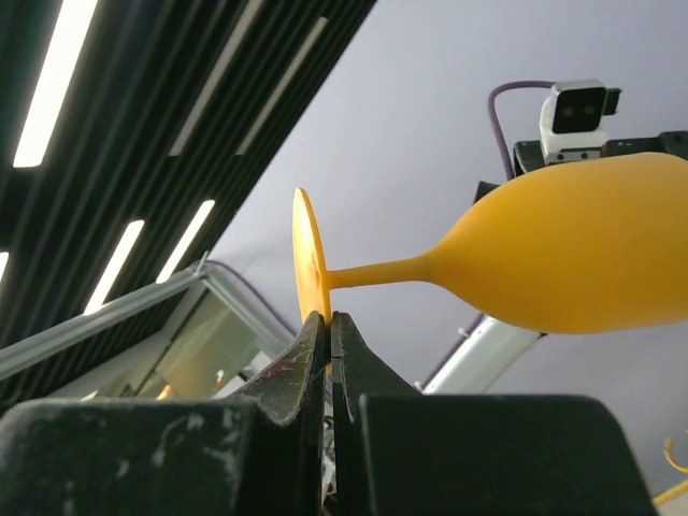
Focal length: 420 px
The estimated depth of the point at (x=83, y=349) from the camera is 351.0 cm.
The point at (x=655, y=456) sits 74.7 cm from the camera.
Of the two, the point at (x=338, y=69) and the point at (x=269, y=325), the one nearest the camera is the point at (x=338, y=69).
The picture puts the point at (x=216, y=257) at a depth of 99.4 cm.
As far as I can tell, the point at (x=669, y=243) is 14.6 cm from the camera.
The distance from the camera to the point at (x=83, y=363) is 369.5 cm.
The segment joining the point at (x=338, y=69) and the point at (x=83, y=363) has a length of 393.0 cm.
